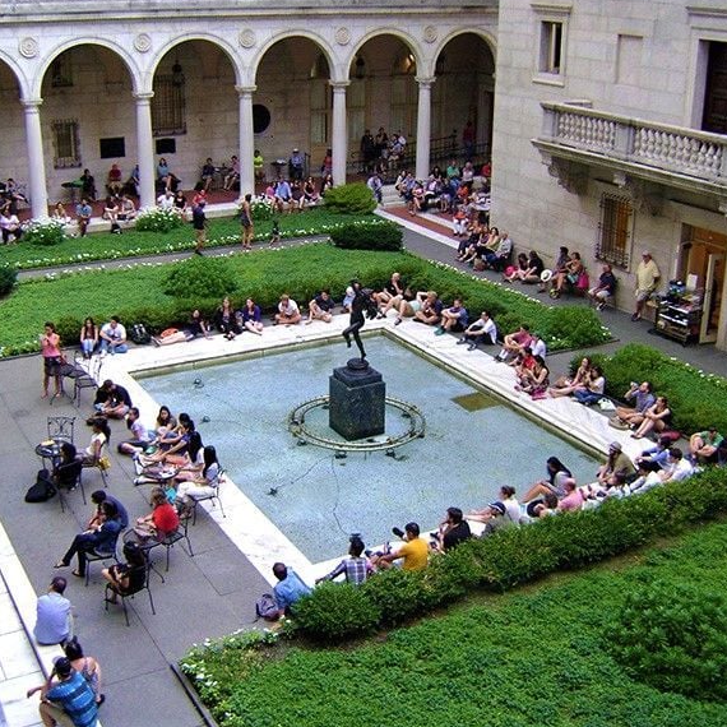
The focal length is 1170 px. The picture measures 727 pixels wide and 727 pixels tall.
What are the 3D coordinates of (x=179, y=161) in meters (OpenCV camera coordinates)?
(-6.36, -6.97, 40.44)

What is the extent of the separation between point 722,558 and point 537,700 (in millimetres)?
4660

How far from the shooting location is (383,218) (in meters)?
36.8

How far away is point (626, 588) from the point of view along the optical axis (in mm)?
15723

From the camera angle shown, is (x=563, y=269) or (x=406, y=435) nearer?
(x=406, y=435)

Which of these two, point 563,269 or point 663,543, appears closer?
point 663,543

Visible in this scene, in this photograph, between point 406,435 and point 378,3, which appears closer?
point 406,435

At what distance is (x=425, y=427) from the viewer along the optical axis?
857 inches

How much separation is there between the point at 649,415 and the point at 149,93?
19.9 m

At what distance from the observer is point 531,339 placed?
80.7 ft

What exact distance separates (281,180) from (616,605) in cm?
2724

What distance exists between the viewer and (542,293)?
29.7m

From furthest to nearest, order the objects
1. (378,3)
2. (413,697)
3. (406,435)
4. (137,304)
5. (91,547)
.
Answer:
(378,3), (137,304), (406,435), (91,547), (413,697)

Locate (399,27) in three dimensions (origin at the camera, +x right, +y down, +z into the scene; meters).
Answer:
(1.19, -10.96, 38.21)

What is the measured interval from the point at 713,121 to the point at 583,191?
4.28m

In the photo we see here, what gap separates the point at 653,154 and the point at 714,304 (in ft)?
12.0

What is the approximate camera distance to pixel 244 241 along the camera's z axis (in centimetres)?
3363

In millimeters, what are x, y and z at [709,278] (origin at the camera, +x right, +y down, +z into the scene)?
(7668, -1878, 26005)

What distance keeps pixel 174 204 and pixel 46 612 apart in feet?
75.3

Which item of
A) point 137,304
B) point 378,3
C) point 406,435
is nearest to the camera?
point 406,435

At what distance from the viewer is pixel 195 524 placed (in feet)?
59.3

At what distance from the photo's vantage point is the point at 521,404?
74.4ft

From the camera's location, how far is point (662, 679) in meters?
13.6
